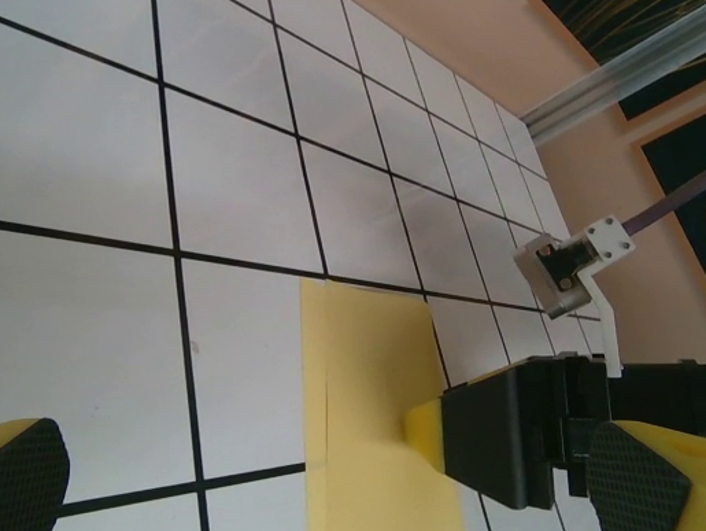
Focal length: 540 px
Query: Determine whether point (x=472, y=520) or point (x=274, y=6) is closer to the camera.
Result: point (x=472, y=520)
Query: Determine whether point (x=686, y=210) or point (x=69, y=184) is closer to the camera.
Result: point (x=69, y=184)
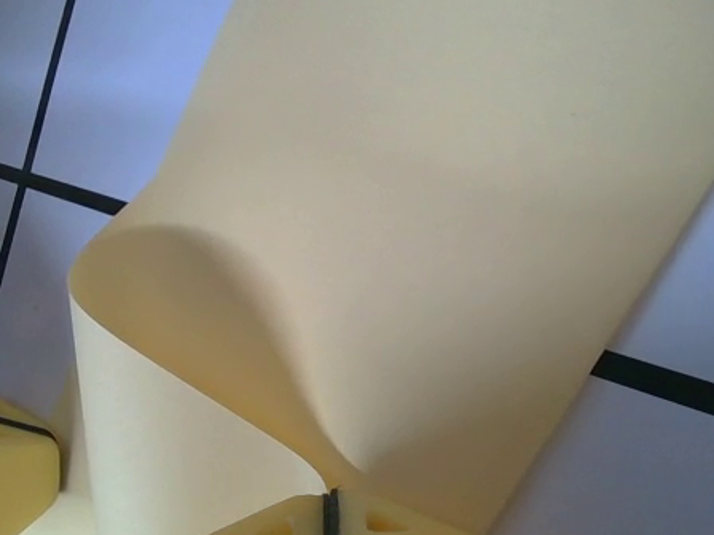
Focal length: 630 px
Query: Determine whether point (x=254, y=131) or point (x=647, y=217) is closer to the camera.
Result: point (x=647, y=217)
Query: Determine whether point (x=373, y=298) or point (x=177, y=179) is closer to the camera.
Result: point (x=373, y=298)
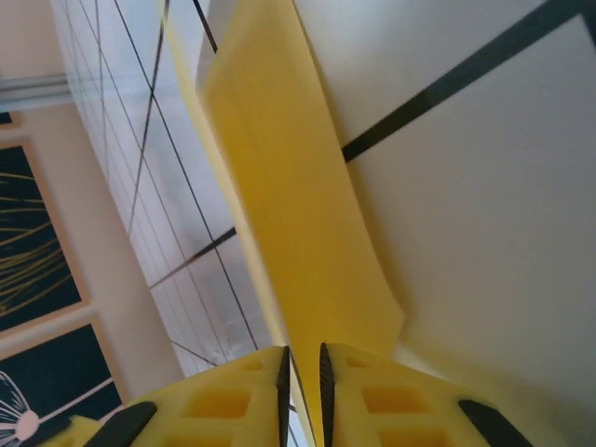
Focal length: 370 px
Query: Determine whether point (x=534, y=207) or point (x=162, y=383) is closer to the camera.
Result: point (x=534, y=207)
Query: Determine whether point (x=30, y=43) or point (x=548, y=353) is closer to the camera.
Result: point (x=548, y=353)
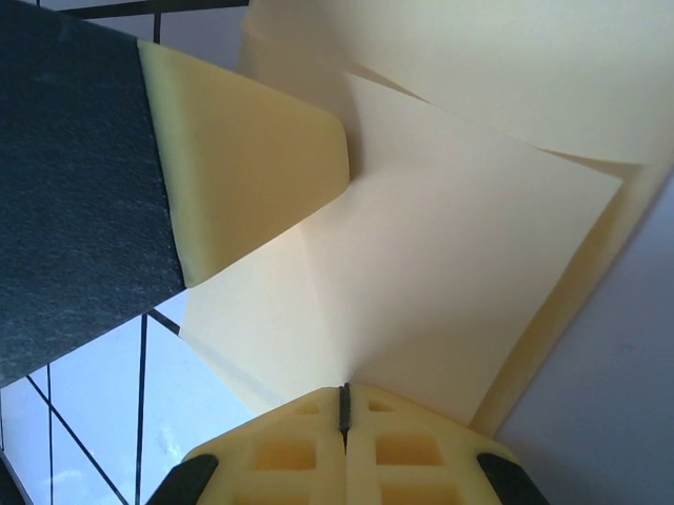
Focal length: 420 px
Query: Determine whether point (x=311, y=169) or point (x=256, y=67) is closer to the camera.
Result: point (x=311, y=169)
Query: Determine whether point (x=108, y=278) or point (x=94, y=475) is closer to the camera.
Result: point (x=108, y=278)
